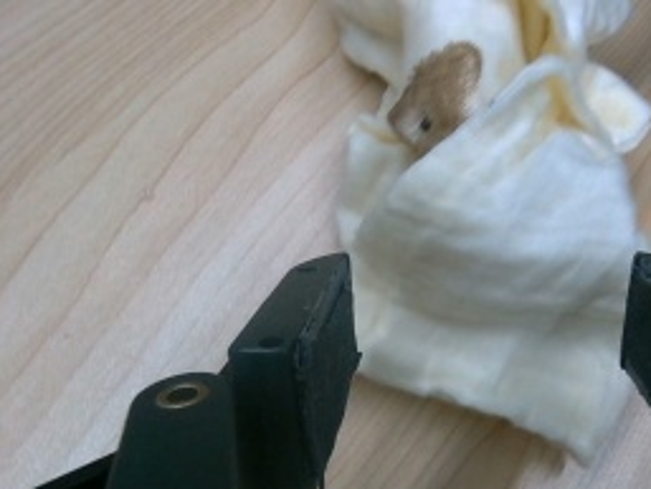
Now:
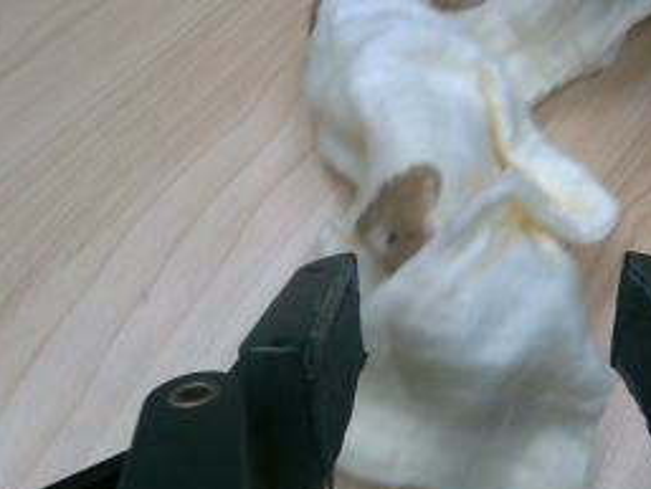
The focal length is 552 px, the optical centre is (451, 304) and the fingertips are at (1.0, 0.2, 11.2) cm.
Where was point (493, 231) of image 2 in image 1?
[534, 117]
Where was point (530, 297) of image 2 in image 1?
[578, 186]
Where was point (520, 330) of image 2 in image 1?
[567, 222]
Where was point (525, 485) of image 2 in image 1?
[563, 398]
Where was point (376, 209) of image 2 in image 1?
[410, 92]
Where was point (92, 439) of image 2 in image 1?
[89, 340]
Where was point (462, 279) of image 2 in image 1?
[502, 164]
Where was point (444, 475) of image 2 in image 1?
[474, 382]
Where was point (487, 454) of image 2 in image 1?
[522, 364]
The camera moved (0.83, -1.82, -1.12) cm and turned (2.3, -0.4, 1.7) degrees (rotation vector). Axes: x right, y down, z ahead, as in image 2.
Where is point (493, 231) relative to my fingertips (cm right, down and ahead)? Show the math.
In image 1: (534, 117)
Lens distortion: small
Without the rotation = (534, 117) rotated by (-2.3, 0.4, -1.7) degrees = (532, 139)
Disparity in y = 139 − 231 = -92 px
Pixels from centre = 139 − 304 = -165 px
Depth = (focal length × move down − pixels from centre × move ahead) / disparity = (552 × (-1.82) − (-165) × (-1.12)) / (-92) = (-1004.64 − 184.8) / (-92) = -1189.44 / (-92) = 12.9 cm
Right of the camera = (x − centre x) × depth / focal length = (493 − 451) × 12.9 / 552 = 1.0 cm
Down from the camera = (y − centre y) × depth / focal length = (231 − 304) × 12.9 / 552 = -1.7 cm
Offset = (right, down, depth) − fingertips = (1.0, -1.7, 12.9) − (1.0, 0.2, 11.2) = (0.0, -1.9, 1.7) cm
Would closing now pinch that exact spot? no
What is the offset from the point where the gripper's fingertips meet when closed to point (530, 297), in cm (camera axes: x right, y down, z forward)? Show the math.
In image 1: (578, 186)
Lens distortion: small
Without the rotation = (578, 186) rotated by (-2.3, 0.4, -1.7) degrees = (578, 205)
Disparity in y = 205 − 297 = -92 px
Pixels from centre = 205 − 304 = -99 px
Depth = (focal length × move down − pixels from centre × move ahead) / disparity = (552 × (-1.82) − (-99) × (-1.12)) / (-92) = (-1004.64 − 110.88) / (-92) = -1115.52 / (-92) = 12.1 cm
Right of the camera = (x − centre x) × depth / focal length = (530 − 451) × 12.1 / 552 = 1.7 cm
Down from the camera = (y − centre y) × depth / focal length = (297 − 304) × 12.1 / 552 = -0.2 cm
Offset = (right, down, depth) − fingertips = (1.7, -0.2, 12.1) − (1.0, 0.2, 11.2) = (0.7, -0.4, 0.9) cm
Would closing now pinch that exact spot? maybe
